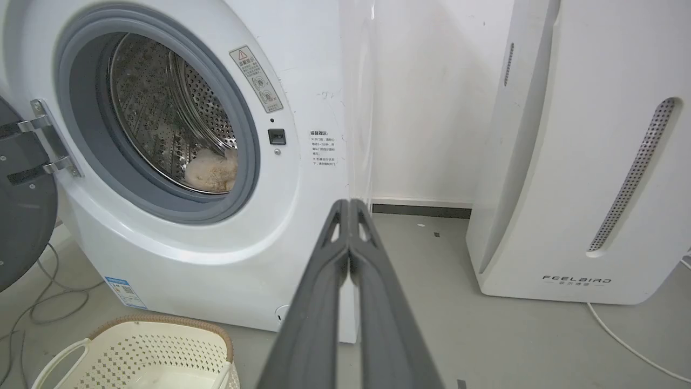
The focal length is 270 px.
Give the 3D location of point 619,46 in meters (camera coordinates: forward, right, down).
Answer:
(0.357, 0.396, -0.212)

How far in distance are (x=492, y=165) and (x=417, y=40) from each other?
38.8 centimetres

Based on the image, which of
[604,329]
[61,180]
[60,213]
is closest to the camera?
[61,180]

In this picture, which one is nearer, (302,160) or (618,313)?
(302,160)

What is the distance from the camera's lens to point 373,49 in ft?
2.215

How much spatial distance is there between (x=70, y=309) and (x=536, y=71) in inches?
48.92

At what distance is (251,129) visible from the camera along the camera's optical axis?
37.0 centimetres

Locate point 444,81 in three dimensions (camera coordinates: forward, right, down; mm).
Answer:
(742, 282, -316)

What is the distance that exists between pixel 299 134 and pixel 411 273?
1.931 ft

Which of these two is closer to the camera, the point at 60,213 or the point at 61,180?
the point at 61,180

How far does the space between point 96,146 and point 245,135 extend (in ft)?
1.017

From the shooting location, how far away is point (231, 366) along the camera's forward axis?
1.406 feet

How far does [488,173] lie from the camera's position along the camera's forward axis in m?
0.635

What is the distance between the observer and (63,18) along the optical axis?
1.079 ft

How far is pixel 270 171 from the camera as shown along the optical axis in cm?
39.8

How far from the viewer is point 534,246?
0.558 metres

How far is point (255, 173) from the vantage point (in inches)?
16.07
